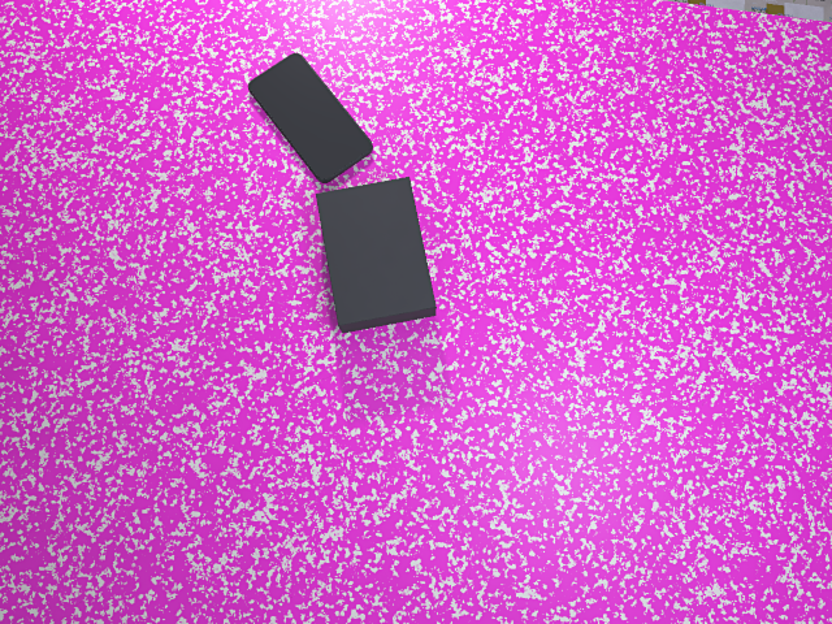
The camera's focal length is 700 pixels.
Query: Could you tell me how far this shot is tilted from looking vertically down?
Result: 13 deg
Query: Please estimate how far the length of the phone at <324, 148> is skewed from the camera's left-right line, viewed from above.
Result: 53 deg
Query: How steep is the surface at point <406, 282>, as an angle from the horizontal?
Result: 0 deg
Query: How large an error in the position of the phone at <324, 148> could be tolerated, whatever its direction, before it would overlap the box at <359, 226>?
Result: 25mm
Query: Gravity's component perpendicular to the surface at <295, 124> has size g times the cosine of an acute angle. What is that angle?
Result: 0 deg
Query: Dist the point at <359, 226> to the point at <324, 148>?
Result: 112mm
